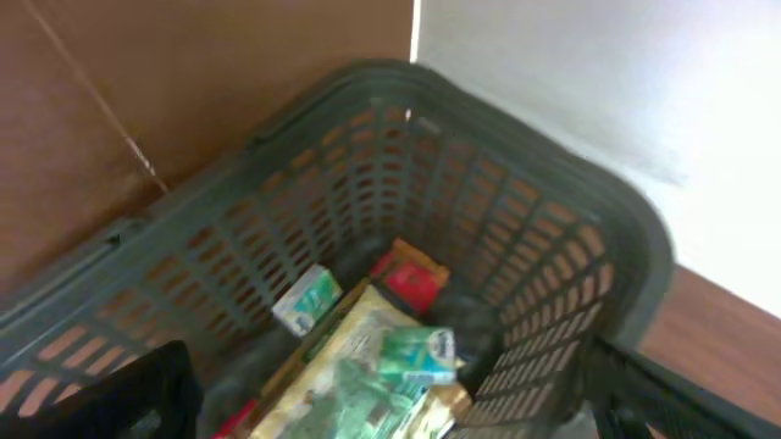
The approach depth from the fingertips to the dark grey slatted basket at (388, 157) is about 34 centimeters.
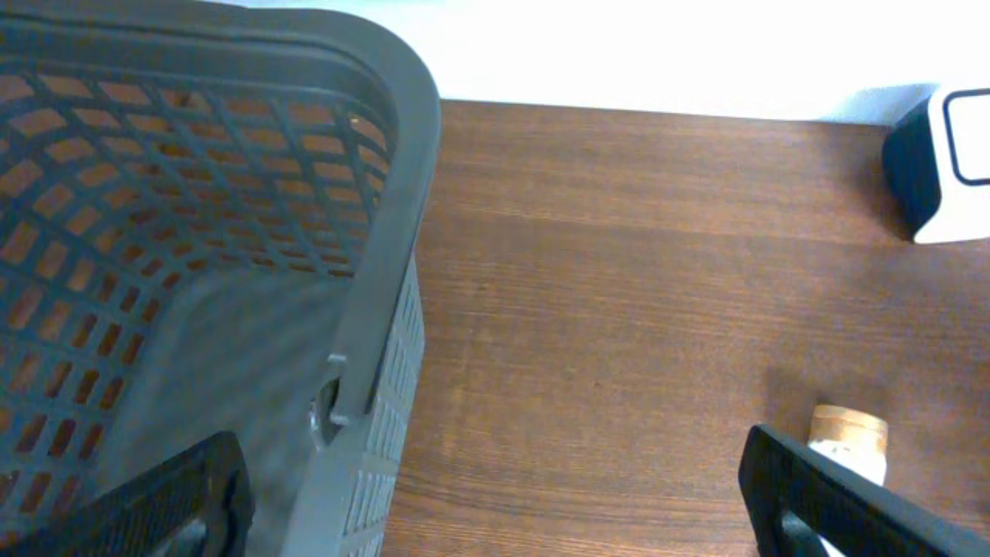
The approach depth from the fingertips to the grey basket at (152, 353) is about 29 centimeters.
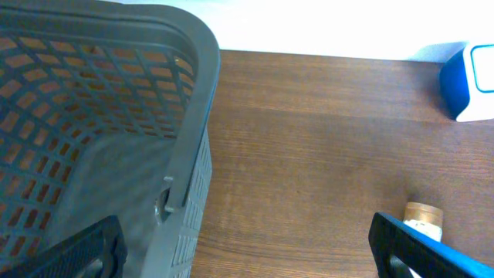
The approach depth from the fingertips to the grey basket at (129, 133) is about 35 centimeters.
